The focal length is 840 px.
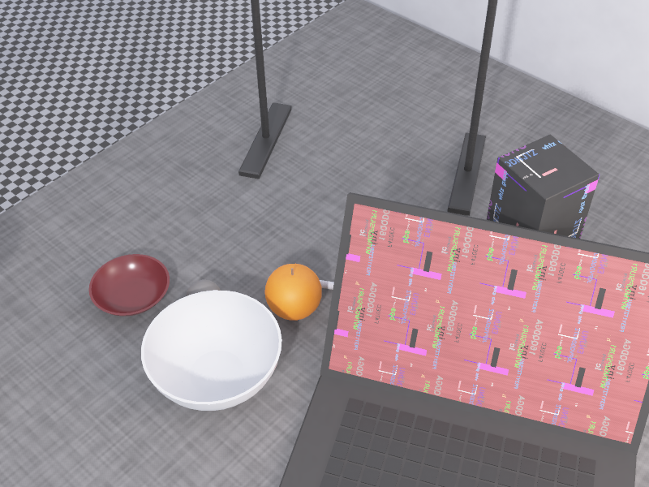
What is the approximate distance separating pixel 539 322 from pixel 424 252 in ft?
0.450

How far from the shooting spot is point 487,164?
3.930ft

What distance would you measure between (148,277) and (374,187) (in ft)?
1.095

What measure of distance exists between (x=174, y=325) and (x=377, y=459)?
0.909ft

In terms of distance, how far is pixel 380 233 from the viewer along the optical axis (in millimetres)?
882

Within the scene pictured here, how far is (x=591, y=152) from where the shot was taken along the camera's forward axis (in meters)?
1.212

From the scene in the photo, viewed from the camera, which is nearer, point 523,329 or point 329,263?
point 523,329

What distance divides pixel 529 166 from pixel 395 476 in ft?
1.120

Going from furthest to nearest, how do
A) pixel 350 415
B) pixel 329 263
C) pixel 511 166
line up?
pixel 329 263, pixel 350 415, pixel 511 166

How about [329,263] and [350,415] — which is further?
[329,263]

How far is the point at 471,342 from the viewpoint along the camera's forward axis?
88.7 centimetres

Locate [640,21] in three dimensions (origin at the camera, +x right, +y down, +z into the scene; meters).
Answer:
(0.443, -0.311, 1.183)

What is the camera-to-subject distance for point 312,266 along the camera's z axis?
107.0cm

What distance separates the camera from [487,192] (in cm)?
115.8

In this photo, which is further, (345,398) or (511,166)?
(345,398)

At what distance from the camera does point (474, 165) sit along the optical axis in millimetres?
1179

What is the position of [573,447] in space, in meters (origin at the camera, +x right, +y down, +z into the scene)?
(0.259, 0.212, 0.878)

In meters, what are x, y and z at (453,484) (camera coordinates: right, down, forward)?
(0.129, 0.243, 0.851)

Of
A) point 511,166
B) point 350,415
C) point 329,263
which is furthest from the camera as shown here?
point 329,263

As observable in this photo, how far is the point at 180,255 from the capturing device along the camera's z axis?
108.6 cm

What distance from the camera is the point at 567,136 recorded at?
1237 millimetres

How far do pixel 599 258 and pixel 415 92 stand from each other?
0.558 meters

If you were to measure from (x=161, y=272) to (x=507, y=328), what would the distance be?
43.0 centimetres
